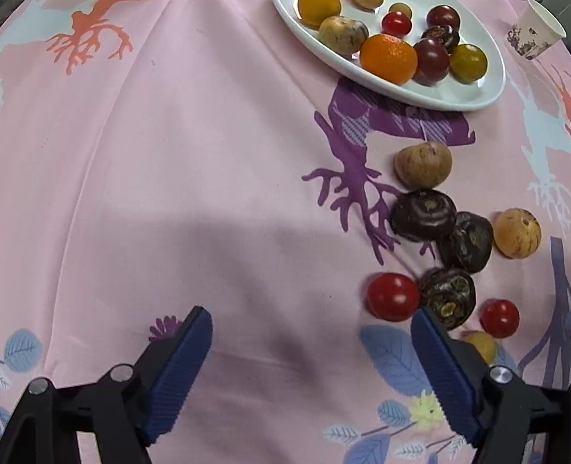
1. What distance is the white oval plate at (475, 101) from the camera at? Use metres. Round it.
0.23
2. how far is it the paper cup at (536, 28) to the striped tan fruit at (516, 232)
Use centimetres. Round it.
31
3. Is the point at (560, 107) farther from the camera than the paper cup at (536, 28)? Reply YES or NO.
YES.
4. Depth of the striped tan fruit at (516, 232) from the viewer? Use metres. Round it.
0.20
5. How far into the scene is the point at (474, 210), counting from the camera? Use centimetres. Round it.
23
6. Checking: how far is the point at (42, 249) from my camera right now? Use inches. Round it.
7
